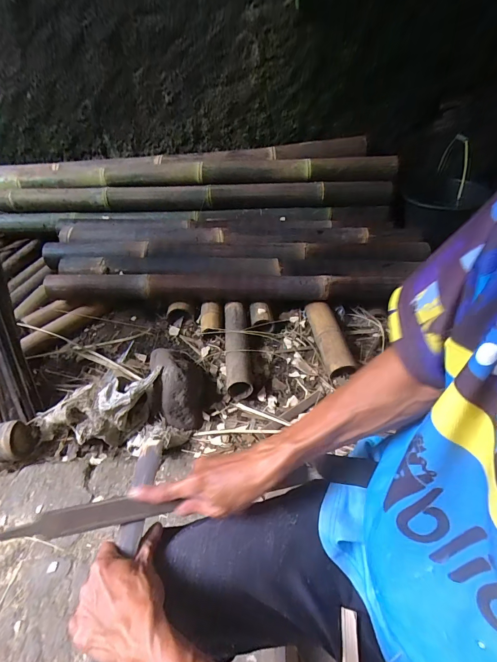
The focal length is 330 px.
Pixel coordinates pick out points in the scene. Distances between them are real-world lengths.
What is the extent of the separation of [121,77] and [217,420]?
1.13m

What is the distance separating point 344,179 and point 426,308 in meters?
1.03

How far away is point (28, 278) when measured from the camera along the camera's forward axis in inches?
42.18

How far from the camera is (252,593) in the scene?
0.33m

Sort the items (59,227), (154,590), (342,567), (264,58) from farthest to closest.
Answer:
(59,227) → (264,58) → (342,567) → (154,590)

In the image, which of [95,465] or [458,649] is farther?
[95,465]

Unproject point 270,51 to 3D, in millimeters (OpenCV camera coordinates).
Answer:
(65, -831, 975)

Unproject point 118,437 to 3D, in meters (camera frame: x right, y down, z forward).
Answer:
(-0.301, 0.247, 0.759)

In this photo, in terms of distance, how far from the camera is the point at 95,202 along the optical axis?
1.13 meters

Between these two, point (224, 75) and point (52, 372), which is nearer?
point (52, 372)

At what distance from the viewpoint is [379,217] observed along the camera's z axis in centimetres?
117.8

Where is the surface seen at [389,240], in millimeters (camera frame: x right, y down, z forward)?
(453, -293, 1055)

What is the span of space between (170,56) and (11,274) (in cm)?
86.4

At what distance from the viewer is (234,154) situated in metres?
1.17

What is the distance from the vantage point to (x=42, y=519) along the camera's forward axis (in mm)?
345

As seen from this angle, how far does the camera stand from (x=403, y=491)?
9.89 inches

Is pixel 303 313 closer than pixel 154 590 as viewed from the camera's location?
No

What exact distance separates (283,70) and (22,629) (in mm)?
1459

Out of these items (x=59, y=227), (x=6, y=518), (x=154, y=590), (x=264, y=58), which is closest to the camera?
(x=154, y=590)

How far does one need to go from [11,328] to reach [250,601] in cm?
73.3

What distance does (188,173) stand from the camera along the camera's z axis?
113.7 centimetres

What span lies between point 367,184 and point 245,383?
2.827 ft

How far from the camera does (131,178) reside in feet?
3.72
